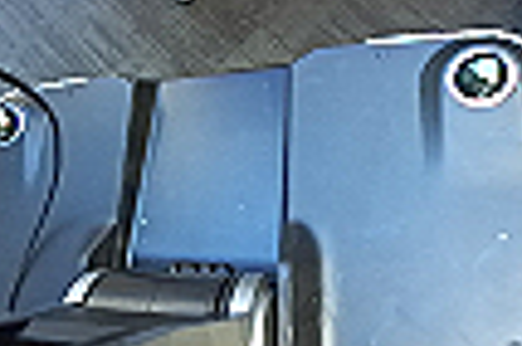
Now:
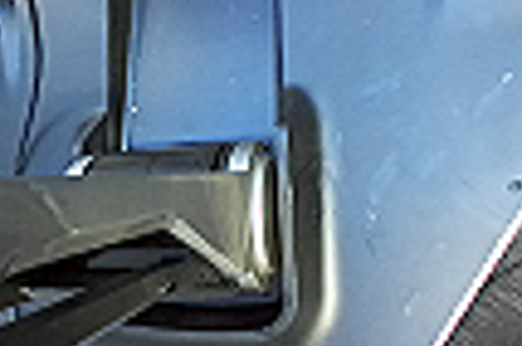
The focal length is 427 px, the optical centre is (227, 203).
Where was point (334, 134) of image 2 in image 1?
[335, 271]
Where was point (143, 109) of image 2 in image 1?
[152, 222]
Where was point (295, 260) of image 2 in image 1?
out of view
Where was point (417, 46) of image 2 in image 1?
[416, 196]
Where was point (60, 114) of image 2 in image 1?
[71, 219]
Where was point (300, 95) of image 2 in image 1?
[304, 231]
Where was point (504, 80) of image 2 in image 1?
[500, 239]
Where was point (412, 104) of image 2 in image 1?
[411, 252]
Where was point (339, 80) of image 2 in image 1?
[341, 220]
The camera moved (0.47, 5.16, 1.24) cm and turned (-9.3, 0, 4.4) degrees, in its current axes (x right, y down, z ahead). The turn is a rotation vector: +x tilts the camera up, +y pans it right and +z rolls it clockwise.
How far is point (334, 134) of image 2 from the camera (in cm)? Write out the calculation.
Same point in image 1: (335, 271)
Lens distortion: small
Without the rotation = (335, 271) rotated by (9.3, 0, -4.4) degrees = (336, 193)
Shift in y = 193 - 134 = 59 px
Pixels from centre = 193 - 203 = -10 px
Depth = (focal length * move down - pixels from centre * move ahead) / shift = (427 * 5.16 - (-10) * 1.24) / 59 = (2203.32 - (-12.4)) / 59 = 2215.72 / 59 = 37.6 cm
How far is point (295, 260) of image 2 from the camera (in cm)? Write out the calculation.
Same point in image 1: out of view, so can't triangulate
Depth by eye ≈ 37.4 cm
